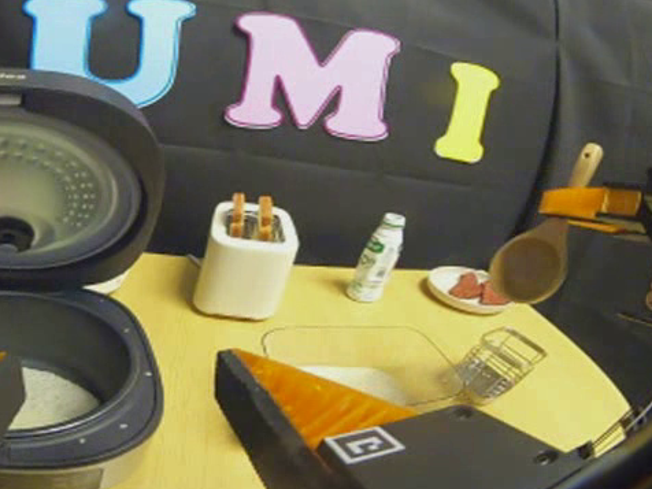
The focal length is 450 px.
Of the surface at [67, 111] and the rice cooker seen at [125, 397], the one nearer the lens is the surface at [67, 111].
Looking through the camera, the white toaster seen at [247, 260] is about 620 millimeters away.
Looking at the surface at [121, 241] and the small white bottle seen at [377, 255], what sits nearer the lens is the surface at [121, 241].
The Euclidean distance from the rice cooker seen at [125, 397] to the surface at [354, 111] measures 790 millimeters.
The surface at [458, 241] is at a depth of 1049 millimeters.
